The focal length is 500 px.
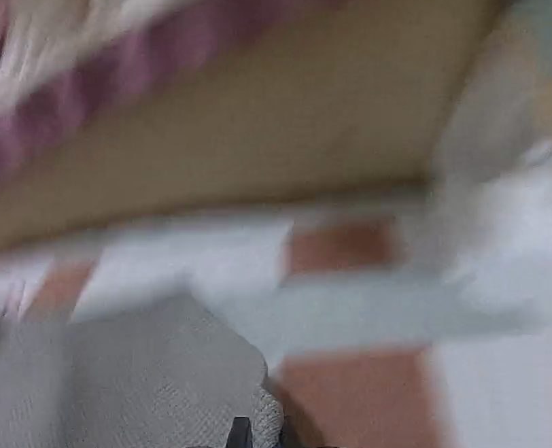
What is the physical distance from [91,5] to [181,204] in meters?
0.166

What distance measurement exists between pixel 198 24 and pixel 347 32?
3.71 inches

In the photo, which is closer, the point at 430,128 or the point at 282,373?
the point at 282,373

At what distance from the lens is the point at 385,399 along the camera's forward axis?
19.1 centimetres

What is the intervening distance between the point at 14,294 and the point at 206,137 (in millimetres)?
180

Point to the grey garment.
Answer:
(136, 374)

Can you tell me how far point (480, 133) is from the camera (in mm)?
332

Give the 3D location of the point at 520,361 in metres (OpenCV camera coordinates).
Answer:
(0.106, 0.055, 0.194)

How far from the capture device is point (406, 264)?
0.277 meters

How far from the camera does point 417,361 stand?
20.7 cm

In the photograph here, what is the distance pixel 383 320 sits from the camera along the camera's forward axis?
23.7 cm

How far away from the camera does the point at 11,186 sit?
1.225ft

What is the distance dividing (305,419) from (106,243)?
9.62 inches

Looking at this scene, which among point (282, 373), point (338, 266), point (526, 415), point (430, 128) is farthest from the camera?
point (430, 128)

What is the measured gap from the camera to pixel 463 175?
335mm

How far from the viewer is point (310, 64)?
12.92 inches

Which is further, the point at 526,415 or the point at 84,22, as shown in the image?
the point at 84,22

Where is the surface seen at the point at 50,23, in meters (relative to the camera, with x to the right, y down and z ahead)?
(-0.155, -0.148, 0.315)

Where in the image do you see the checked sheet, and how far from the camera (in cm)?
(511, 387), 18.3 cm
